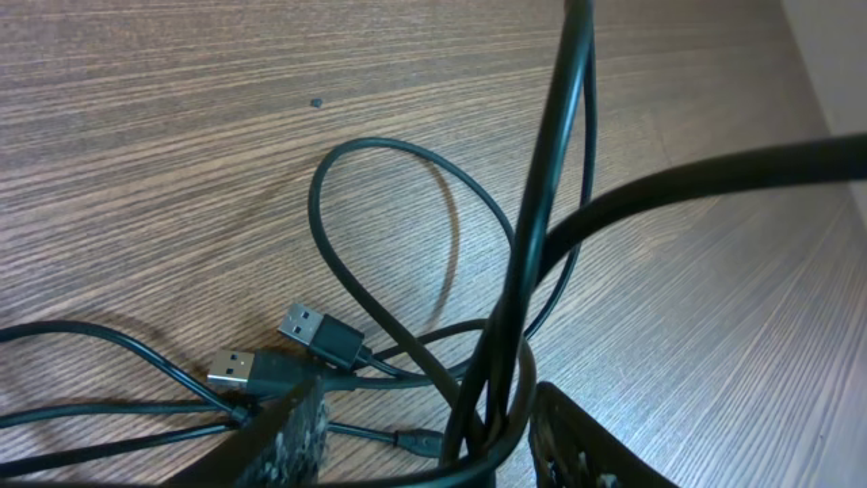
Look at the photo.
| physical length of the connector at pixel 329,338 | 3.5 centimeters |
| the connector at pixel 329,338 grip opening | 1.5 centimeters |
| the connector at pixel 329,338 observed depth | 16.5 centimeters |
